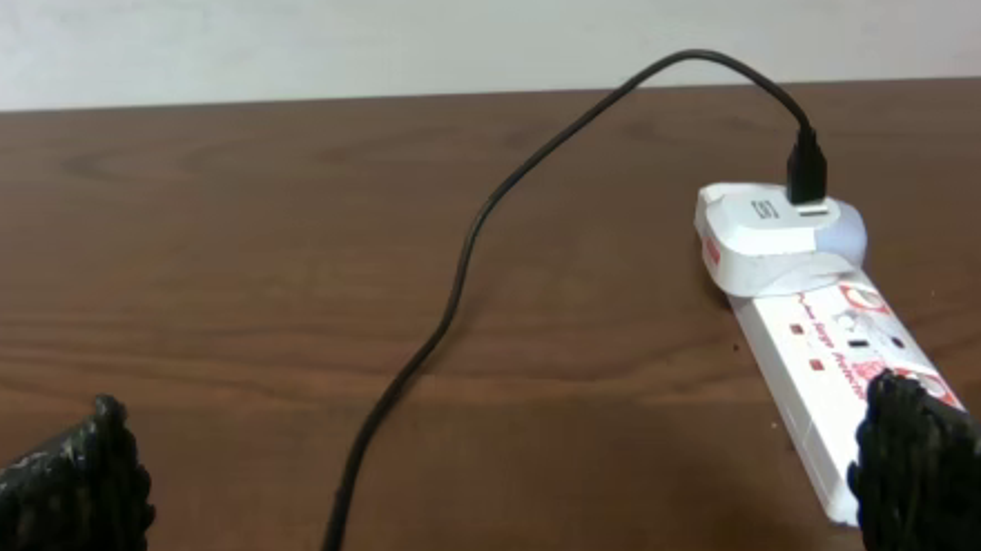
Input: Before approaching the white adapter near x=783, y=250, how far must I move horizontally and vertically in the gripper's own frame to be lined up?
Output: Right 13.3 centimetres; down 8.0 centimetres.
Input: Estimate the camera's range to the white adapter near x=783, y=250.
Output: Roughly 32.0 centimetres.
